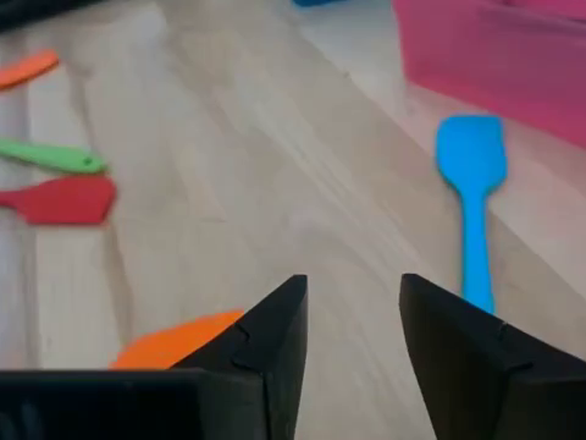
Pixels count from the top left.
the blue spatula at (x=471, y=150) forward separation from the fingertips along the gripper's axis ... 13.6 cm
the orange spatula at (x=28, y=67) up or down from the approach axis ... up
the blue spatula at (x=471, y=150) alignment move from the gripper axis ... right: 8.1 cm; up: 1.4 cm
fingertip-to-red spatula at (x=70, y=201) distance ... 22.4 cm
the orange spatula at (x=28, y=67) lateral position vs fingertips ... left: 28.3 cm
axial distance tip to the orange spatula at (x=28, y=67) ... 30.3 cm
